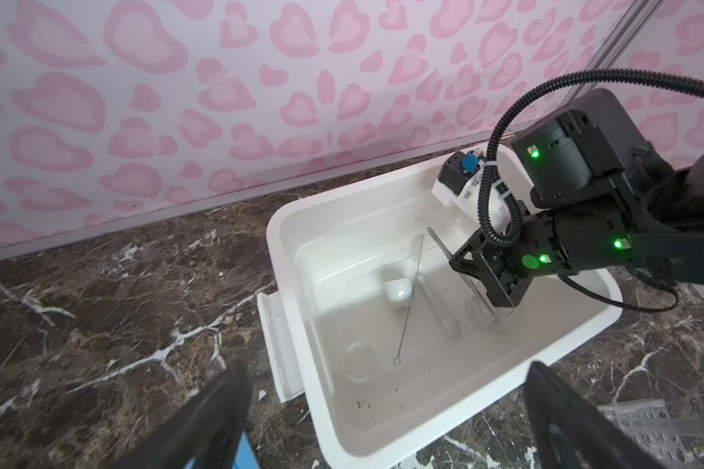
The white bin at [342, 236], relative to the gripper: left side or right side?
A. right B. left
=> B
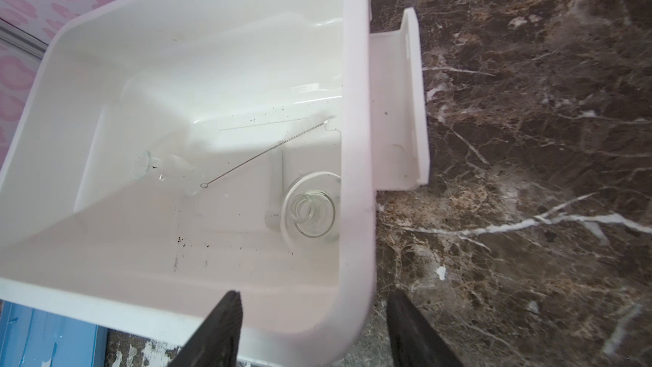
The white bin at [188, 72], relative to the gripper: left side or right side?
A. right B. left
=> B
